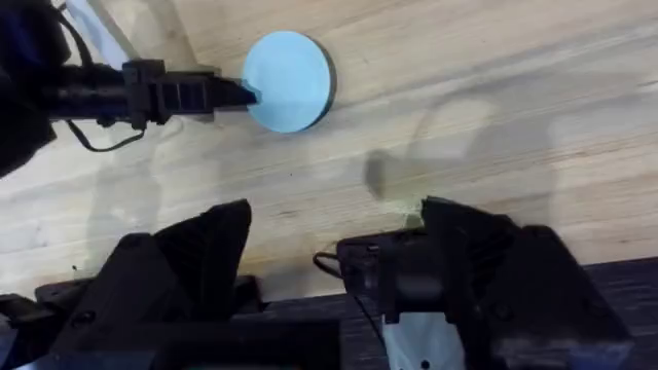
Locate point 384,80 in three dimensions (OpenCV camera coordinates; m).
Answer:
(0.056, -0.110, 0.419)

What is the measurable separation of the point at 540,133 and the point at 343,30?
23.7cm

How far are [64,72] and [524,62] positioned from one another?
0.460 meters

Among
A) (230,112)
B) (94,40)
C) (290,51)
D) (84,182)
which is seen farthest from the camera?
(84,182)

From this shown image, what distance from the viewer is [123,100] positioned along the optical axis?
37.9 centimetres

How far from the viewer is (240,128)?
470mm

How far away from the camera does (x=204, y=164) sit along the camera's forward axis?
490 millimetres

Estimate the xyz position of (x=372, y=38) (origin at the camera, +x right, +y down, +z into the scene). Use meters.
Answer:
(0.043, -0.156, 0.415)

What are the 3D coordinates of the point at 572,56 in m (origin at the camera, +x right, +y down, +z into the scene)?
(0.237, -0.123, 0.372)

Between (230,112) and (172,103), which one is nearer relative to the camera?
(172,103)

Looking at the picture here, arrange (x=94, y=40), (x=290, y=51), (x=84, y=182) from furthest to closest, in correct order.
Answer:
(x=84, y=182), (x=290, y=51), (x=94, y=40)

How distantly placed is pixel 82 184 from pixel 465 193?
523mm

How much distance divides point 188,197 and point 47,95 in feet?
0.635

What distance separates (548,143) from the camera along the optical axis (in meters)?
0.389

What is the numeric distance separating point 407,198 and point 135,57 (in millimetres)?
329

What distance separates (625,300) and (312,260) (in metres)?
1.157

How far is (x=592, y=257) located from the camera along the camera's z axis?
0.395 meters

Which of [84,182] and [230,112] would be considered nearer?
[230,112]

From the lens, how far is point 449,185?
0.419 meters

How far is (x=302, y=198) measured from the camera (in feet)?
1.521

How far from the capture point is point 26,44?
32.8cm

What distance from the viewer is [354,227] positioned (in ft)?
1.488

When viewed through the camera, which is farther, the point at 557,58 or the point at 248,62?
the point at 248,62
